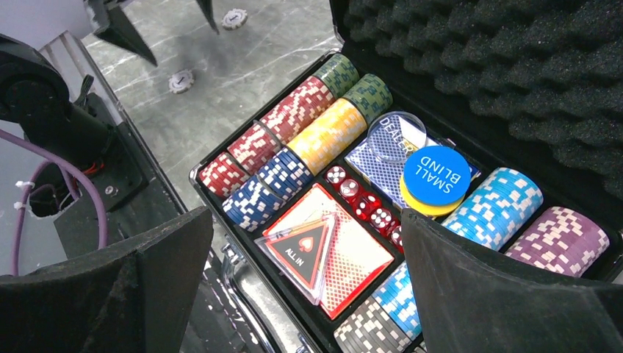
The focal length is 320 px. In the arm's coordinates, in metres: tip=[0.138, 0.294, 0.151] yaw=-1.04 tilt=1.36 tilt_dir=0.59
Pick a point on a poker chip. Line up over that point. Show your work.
Poker chip: pixel (563, 242)
Going straight down, the gripper lands at: (347, 264)
Gap right in the picture ≈ 0.142 m
Gap up in the picture ≈ 0.003 m
Picture right, in the arm's axes = (cos(yaw), sin(yaw)) = (cos(-1.04), sin(-1.04)) = (0.506, -0.862)
Picture up, in the arm's axes = (-sin(yaw), cos(yaw)) = (0.862, 0.506)
Move = gap right · picture right + gap up · picture up = 0.142 · (0.506, -0.862) + 0.003 · (0.862, 0.506) = (0.074, -0.121) m
New position = tip + move = (0.138, 0.294) + (0.074, -0.121) = (0.212, 0.173) m
Length of the move = √(0.074² + (-0.121)²) = 0.142 m
Lined up before the move (within 0.02 m)? 0.142 ≥ 0.02, so no
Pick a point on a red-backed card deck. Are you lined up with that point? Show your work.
Red-backed card deck: pixel (360, 257)
Going straight down, the gripper lands at: (347, 264)
Gap right in the picture ≈ 0.010 m
Gap up in the picture ≈ 0.005 m
Picture right, in the arm's axes = (cos(yaw), sin(yaw)) = (cos(-1.04), sin(-1.04)) = (0.506, -0.862)
Picture up, in the arm's axes = (-sin(yaw), cos(yaw)) = (0.862, 0.506)
Move = gap right · picture right + gap up · picture up = 0.010 · (0.506, -0.862) + 0.005 · (0.862, 0.506) = (0.009, -0.006) m
New position = tip + move = (0.138, 0.294) + (0.009, -0.006) = (0.147, 0.288) m
Length of the move = √(0.009² + (-0.006)²) = 0.011 m
Lined up (within 0.02 m)? 0.011 < 0.02, so yes
